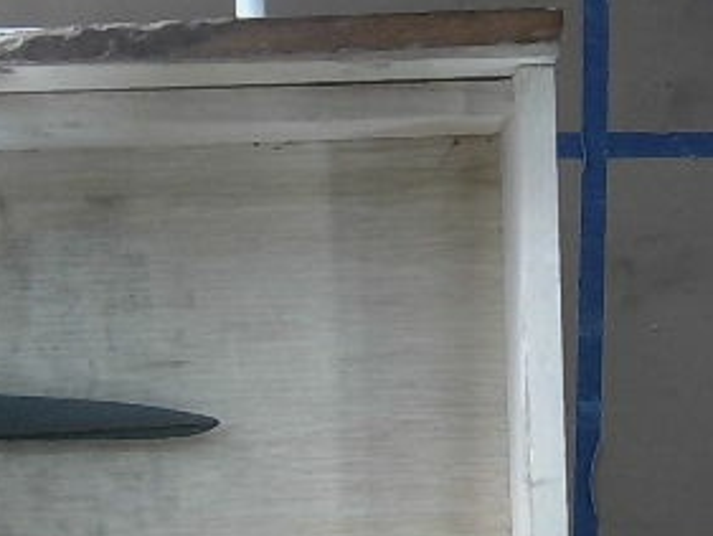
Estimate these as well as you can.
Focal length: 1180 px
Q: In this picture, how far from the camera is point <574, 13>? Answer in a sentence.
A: The camera is 45.0 centimeters from point <574, 13>.
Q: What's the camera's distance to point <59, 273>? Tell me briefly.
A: Approximately 35.1 centimeters.
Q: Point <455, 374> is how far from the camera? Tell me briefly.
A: 34.4 centimeters from the camera.
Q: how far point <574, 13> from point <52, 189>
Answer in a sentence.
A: They're about 21.1 centimeters apart.
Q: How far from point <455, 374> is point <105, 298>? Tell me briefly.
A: Approximately 10.5 centimeters.
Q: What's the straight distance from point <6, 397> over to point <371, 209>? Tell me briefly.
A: Looks like 11.9 centimeters.
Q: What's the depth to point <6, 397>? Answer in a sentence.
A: The depth is 34.4 centimeters.
